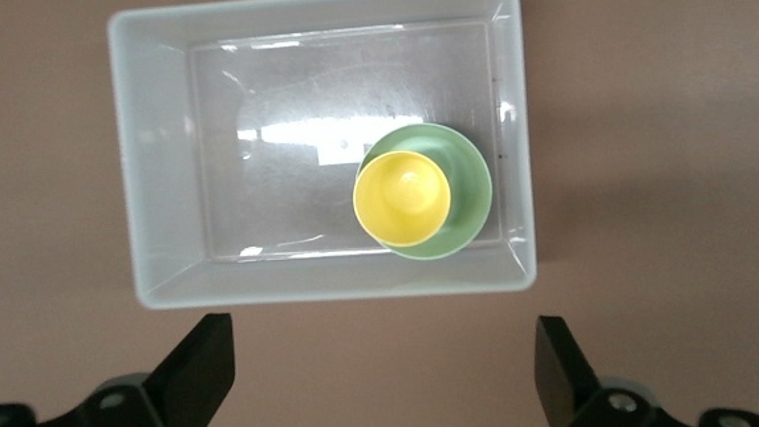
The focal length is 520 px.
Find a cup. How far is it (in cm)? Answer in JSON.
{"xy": [401, 198], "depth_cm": 42.3}
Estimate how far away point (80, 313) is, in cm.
52.1
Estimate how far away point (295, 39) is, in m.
0.49
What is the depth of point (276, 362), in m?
0.51
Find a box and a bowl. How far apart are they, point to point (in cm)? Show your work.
Box: pixel (154, 161), depth: about 45.0 cm
Bowl: pixel (469, 187), depth: about 44.5 cm
Offset in the image plane: about 27.7 cm
Depth offset = 45.0 - 44.5 = 0.5 cm
Distance = sqrt(offset in the image plane^2 + depth offset^2) = sqrt(27.7^2 + 0.5^2) = 27.7 cm
